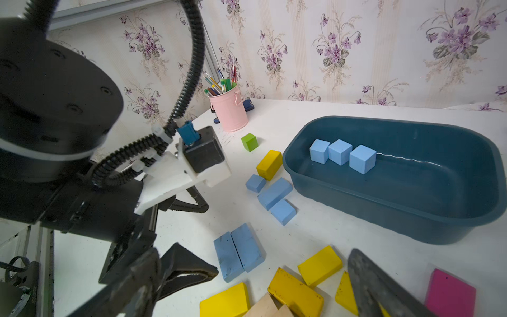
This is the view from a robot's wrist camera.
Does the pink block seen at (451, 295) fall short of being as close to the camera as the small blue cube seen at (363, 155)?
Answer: no
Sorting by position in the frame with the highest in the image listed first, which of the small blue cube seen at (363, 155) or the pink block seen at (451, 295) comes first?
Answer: the small blue cube
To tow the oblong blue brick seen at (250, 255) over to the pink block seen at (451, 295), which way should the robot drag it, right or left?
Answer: right
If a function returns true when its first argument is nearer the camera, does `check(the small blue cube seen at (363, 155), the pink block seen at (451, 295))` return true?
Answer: no
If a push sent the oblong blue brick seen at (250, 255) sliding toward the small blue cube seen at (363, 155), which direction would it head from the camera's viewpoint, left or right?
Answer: right
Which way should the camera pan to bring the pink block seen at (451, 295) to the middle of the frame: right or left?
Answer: right
